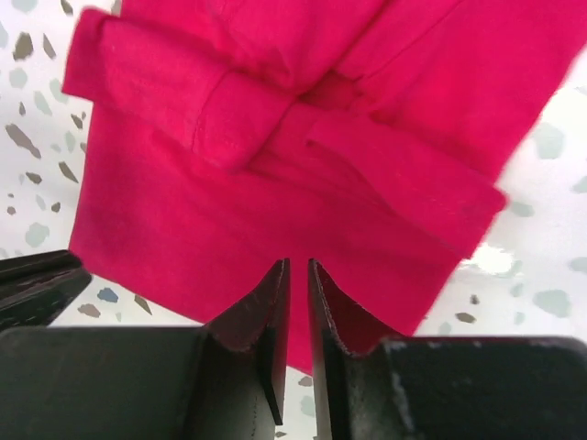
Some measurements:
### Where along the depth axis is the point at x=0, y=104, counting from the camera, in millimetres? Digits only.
242

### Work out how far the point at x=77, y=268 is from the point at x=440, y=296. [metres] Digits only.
0.186

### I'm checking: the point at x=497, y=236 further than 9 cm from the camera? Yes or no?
Yes

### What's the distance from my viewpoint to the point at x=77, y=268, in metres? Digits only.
0.155

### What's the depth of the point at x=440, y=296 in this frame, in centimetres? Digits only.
20.6

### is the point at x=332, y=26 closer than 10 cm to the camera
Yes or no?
No

